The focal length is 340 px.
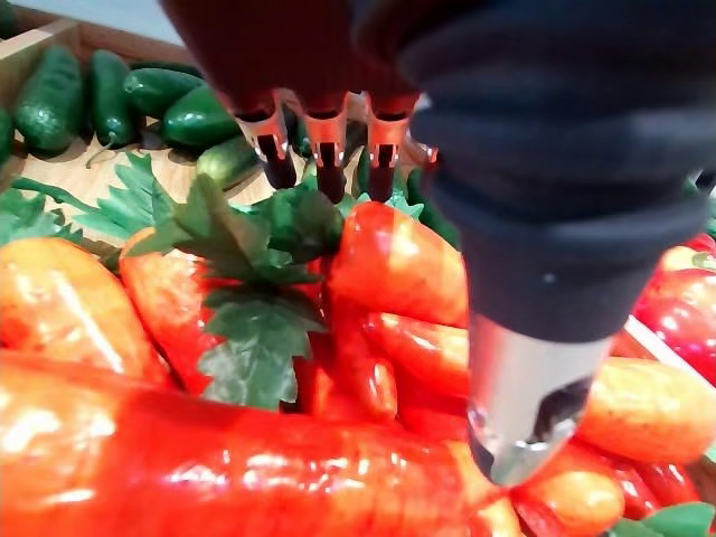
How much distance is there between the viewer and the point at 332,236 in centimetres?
13.7

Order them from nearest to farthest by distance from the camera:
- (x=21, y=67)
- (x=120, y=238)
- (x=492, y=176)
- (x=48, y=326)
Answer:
(x=492, y=176) → (x=48, y=326) → (x=120, y=238) → (x=21, y=67)

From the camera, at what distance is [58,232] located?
0.565ft

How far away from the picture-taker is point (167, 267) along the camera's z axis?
5.79 inches

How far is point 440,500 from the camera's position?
3.42 inches

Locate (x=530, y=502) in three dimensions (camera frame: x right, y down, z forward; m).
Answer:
(0.066, 0.090, 0.137)

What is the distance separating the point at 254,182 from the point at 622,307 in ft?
1.08

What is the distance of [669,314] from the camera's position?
0.23 meters

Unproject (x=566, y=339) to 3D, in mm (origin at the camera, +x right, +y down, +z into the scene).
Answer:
(37, 11, 63)

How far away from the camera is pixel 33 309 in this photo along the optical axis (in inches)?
5.08

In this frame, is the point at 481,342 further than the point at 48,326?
No

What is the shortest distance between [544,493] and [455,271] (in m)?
0.10

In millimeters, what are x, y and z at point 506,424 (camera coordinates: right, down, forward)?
(31, 33, 77)

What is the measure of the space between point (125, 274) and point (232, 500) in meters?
0.13

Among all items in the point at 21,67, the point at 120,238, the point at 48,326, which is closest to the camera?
the point at 48,326

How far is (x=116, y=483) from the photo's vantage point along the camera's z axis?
0.06m

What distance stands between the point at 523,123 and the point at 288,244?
9.8 centimetres

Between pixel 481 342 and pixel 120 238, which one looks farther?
pixel 120 238

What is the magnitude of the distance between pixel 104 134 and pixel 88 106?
0.114ft

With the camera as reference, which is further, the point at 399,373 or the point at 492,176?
the point at 399,373

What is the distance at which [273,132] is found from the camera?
139 millimetres

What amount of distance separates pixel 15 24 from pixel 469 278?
2.004 feet

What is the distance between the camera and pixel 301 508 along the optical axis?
7.4cm
